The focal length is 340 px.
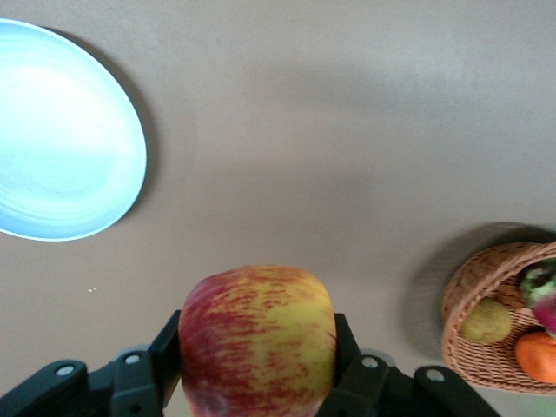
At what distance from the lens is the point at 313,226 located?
402 mm

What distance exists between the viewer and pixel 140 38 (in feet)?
0.98

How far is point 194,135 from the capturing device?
340mm

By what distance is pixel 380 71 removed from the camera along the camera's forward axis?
0.34 m

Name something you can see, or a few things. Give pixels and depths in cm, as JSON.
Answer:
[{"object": "apple", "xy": [258, 339], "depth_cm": 10.7}]

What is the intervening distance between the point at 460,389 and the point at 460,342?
44.4 cm

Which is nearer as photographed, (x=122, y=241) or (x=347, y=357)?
(x=347, y=357)

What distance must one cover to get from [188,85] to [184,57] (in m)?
0.02

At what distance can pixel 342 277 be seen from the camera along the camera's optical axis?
0.44 metres

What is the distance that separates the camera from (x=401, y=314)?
0.48m

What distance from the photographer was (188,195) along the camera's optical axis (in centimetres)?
36.6

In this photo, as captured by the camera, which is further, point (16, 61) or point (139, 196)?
point (139, 196)

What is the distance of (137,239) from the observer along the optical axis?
37.9 centimetres

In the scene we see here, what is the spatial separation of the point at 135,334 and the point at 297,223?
257mm

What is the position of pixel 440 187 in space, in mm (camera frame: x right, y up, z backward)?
(192, 30, -402)

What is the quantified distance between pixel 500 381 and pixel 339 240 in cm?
34.1

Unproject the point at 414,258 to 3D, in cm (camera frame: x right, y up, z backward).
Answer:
(17.6, -6.1, -44.2)

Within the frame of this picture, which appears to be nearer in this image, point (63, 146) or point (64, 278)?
point (63, 146)
